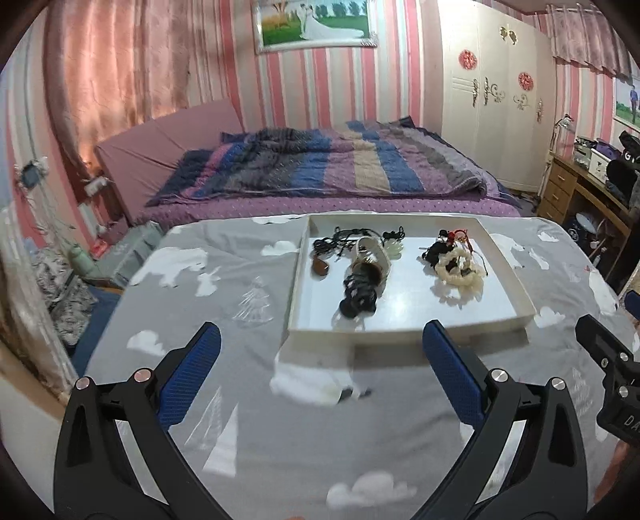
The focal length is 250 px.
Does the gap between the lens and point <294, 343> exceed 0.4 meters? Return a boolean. false
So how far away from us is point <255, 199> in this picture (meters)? ~1.172 meters
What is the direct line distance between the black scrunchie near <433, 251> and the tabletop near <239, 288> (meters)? ~0.302 meters
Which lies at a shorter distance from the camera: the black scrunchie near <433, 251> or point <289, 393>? point <289, 393>
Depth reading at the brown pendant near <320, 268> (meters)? ~0.360 meters
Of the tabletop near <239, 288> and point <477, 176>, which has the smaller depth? the tabletop near <239, 288>
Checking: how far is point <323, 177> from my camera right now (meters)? ~1.203 meters
